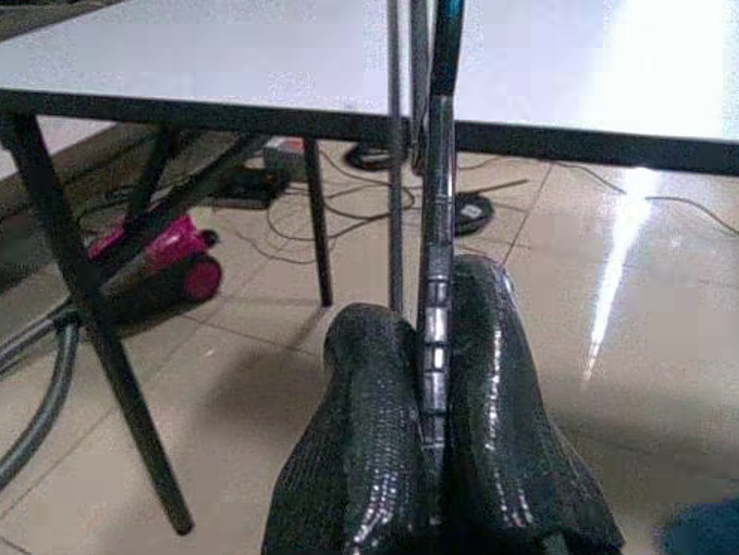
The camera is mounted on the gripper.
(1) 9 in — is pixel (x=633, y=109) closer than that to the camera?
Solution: No
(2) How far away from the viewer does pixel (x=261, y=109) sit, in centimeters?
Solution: 39.2 cm
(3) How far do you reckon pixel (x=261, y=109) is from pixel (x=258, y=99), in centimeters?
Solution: 1.5 cm
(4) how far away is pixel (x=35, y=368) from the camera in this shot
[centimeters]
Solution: 124.8 cm
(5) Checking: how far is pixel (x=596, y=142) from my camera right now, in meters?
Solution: 0.329 m
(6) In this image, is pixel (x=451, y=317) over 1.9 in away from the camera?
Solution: Yes
